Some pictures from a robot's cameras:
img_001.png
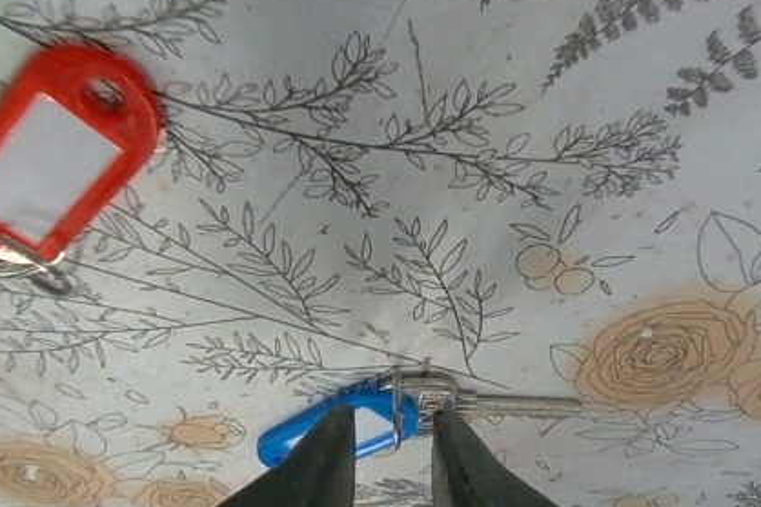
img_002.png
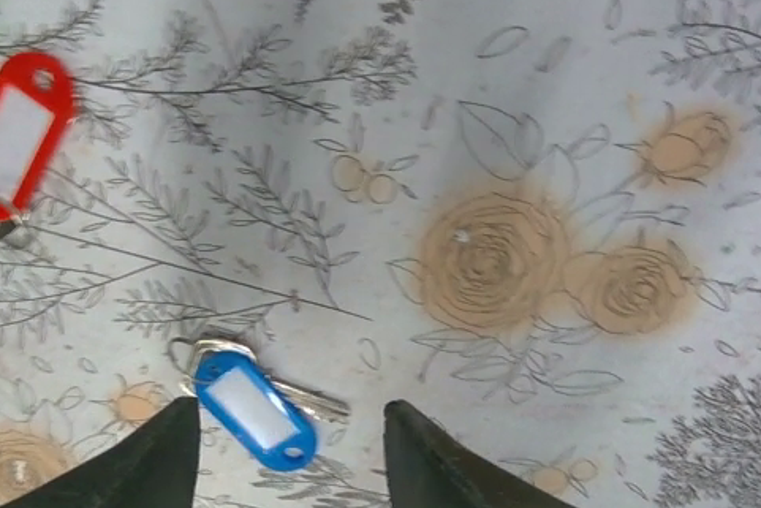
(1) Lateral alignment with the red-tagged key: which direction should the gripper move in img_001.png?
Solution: left
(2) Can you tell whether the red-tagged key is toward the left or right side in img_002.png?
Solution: left
